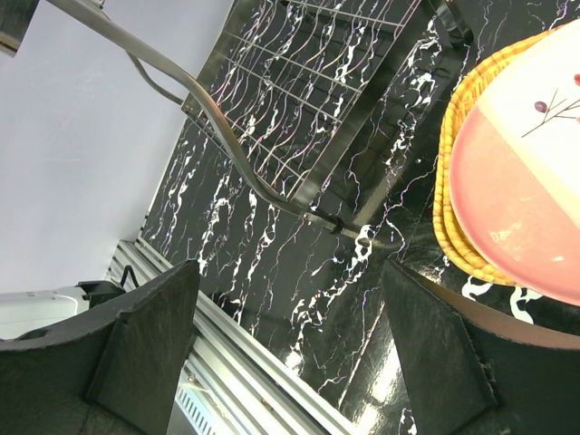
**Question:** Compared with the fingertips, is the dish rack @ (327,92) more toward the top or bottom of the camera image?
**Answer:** top

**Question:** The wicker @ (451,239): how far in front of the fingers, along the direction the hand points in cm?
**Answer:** 10 centimetres

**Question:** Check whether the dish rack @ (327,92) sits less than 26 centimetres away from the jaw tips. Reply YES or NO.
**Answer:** NO

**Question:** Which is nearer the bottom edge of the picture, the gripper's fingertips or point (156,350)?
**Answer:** point (156,350)

